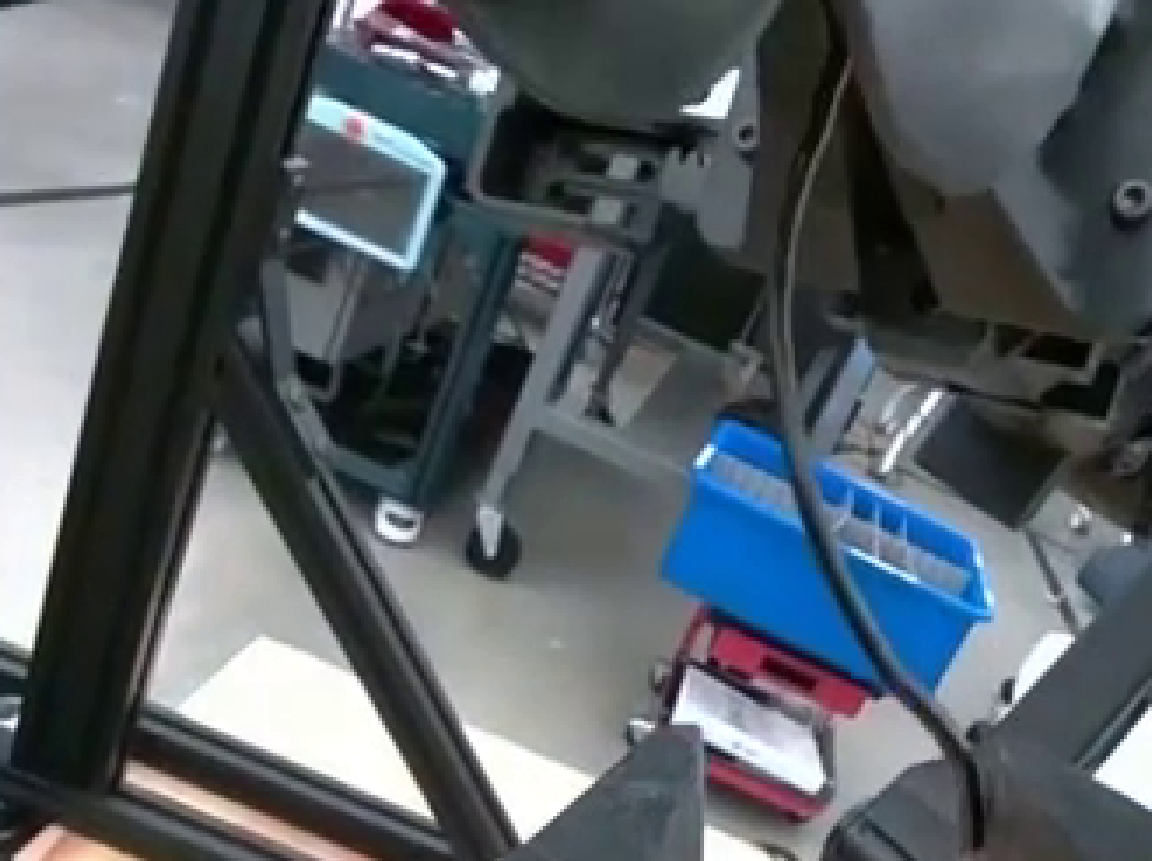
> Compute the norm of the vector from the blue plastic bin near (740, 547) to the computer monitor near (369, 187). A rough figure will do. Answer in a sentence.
Taking depth into account, the blue plastic bin near (740, 547) and the computer monitor near (369, 187) are 94 cm apart.
